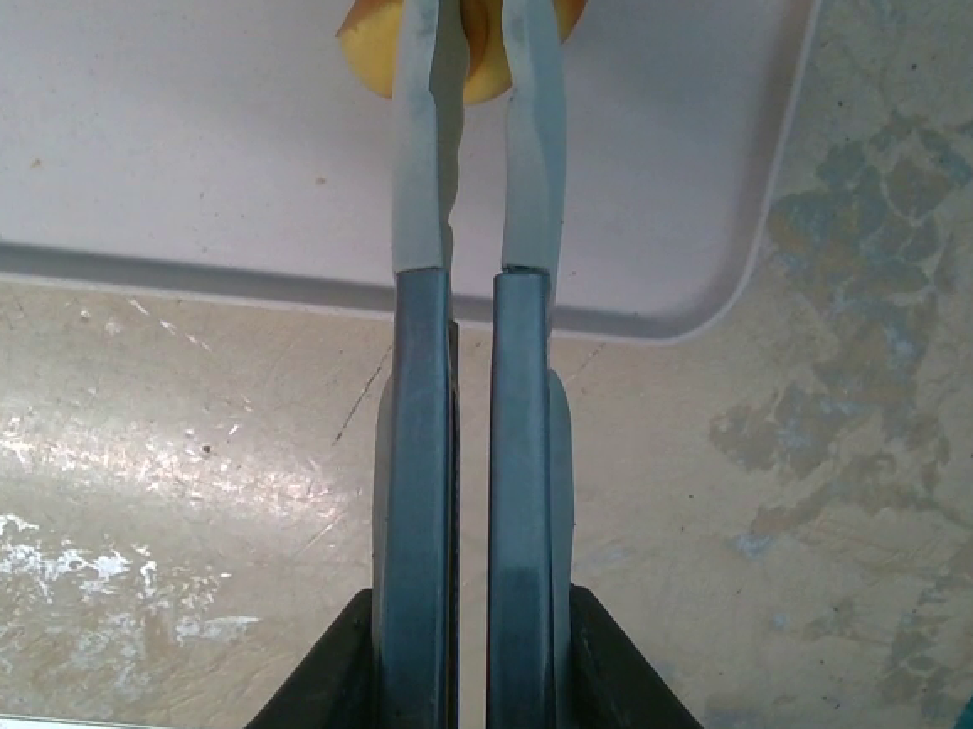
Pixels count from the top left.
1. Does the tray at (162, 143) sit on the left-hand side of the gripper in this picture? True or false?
True
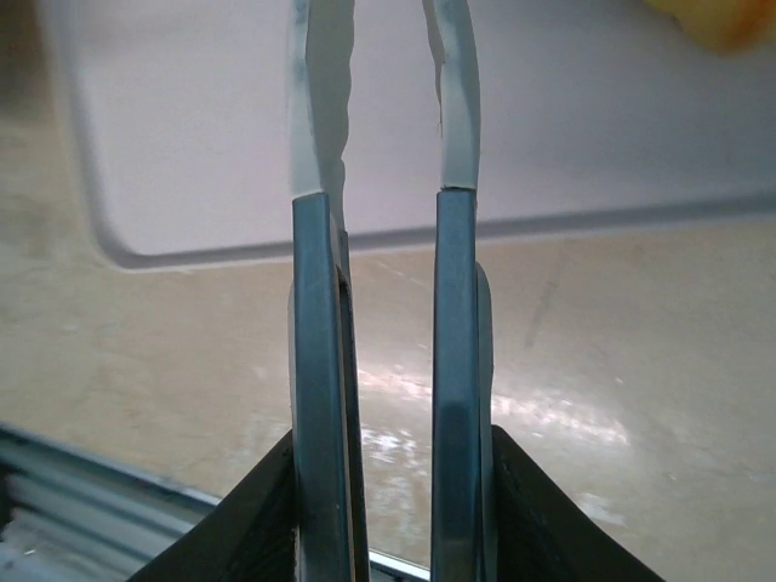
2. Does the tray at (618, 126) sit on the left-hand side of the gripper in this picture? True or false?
False
